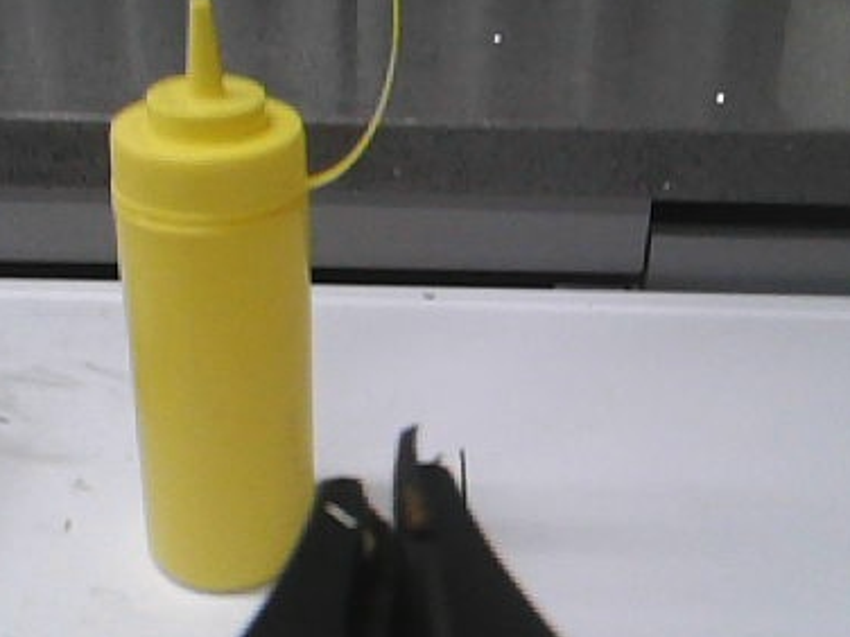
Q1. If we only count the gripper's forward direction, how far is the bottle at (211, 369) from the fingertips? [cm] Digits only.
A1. 22.3

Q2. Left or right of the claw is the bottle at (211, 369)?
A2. left

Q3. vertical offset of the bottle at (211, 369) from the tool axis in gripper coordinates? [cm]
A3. 8.9 down

